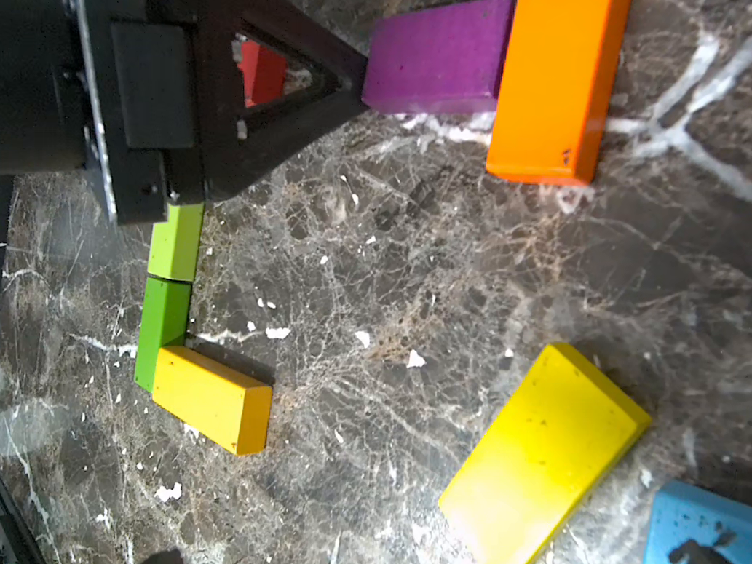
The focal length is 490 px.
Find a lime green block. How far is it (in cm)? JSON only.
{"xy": [165, 294], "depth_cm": 27.9}
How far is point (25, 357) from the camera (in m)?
0.496
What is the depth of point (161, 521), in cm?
29.3
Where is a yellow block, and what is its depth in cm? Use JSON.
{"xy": [568, 424], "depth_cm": 12.7}
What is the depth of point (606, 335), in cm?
13.8
